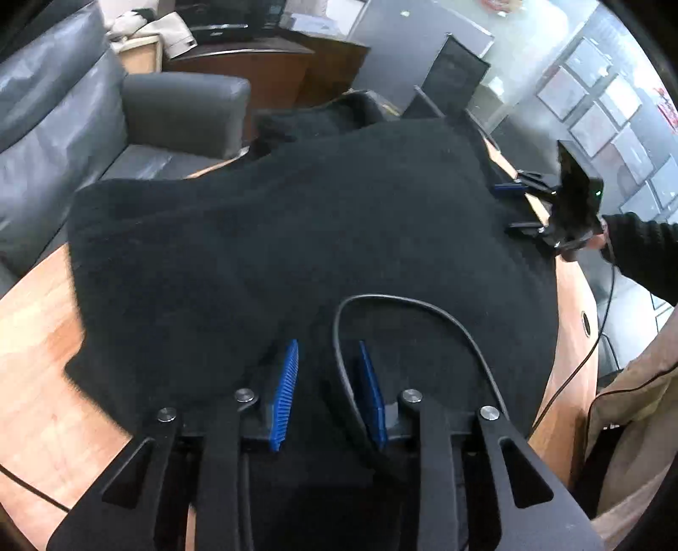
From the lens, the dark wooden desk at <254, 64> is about 76.2 centimeters away.
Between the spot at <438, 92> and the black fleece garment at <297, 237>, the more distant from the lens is the spot at <438, 92>.
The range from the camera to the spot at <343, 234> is 17.9 centimeters.
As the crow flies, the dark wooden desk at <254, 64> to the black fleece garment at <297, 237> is 107.9 centimeters.
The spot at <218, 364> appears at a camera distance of 12.0 centimeters.
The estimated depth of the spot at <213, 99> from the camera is 48.5 centimeters.
